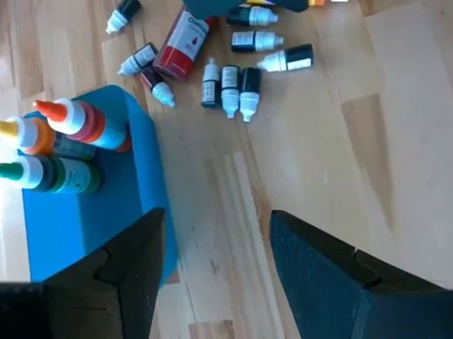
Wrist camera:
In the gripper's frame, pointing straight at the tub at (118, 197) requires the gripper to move down.
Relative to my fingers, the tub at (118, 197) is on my left.
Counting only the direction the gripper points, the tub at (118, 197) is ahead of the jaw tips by 21 cm.
